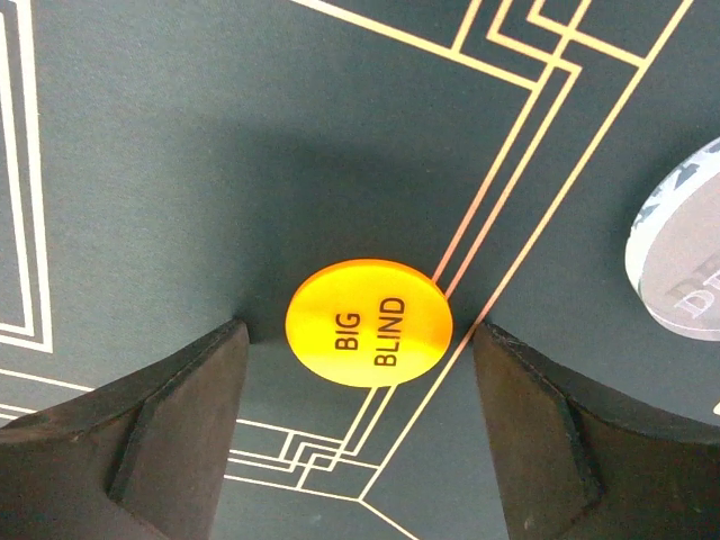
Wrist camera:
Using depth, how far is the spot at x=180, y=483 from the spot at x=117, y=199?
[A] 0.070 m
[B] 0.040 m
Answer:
[A]
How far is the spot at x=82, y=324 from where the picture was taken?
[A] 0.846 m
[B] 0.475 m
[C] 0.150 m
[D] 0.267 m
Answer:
[C]
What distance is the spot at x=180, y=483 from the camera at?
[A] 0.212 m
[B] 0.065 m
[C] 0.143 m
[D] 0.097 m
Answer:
[D]
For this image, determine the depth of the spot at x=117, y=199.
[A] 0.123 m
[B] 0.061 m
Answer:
[A]
